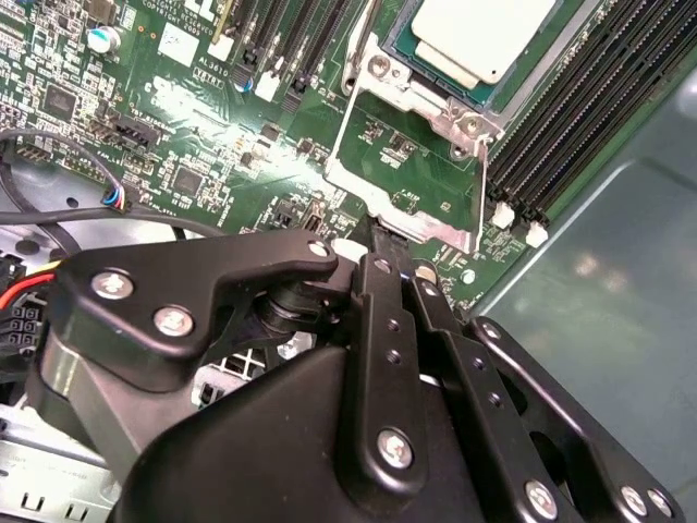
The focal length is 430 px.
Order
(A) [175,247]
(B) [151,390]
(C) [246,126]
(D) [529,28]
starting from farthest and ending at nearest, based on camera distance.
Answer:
(C) [246,126] > (D) [529,28] > (A) [175,247] > (B) [151,390]

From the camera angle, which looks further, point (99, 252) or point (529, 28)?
point (529, 28)

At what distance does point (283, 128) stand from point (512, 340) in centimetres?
12.5

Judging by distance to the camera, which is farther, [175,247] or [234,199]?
[234,199]

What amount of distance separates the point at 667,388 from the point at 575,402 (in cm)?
5.2

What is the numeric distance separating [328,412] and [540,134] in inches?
6.50

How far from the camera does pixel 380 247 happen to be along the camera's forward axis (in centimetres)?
14.6

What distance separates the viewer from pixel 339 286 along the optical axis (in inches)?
4.60

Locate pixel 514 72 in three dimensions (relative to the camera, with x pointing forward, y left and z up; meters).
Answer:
(0.174, -0.068, 0.075)

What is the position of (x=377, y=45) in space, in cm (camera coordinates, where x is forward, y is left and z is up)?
(16.7, -1.2, 8.3)

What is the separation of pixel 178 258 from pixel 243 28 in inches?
4.43

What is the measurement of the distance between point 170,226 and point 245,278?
0.148 meters

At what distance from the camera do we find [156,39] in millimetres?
166

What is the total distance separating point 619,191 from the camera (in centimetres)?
18.7

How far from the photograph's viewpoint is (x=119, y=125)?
0.600 ft

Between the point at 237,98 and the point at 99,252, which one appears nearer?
the point at 99,252

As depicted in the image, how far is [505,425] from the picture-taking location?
0.080 metres

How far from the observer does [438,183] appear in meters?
0.201

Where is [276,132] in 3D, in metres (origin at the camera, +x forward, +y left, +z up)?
(0.185, 0.030, 0.054)

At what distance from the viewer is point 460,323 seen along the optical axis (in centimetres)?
12.7

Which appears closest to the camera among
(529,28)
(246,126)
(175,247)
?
(175,247)

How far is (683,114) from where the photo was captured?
6.82 inches

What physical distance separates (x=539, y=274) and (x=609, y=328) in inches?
1.97
